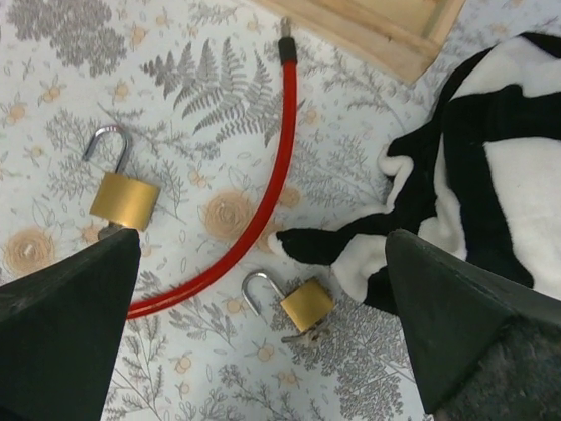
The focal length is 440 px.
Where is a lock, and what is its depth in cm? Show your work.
Pixel: (309, 304)
Endpoints: (259, 269), (317, 327)
Size in the image = √((317 - 259)² + (327 - 269)²) = 82 px
Real size ≈ 6.8 cm
Depth = focal length × real size / size in the image = 440 × 6.8 / 82 = 36.5 cm
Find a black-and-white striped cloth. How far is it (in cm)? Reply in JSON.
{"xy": [538, 174], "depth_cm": 31.1}
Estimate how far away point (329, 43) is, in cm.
43.0
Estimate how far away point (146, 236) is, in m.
0.379
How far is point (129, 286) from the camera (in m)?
0.141
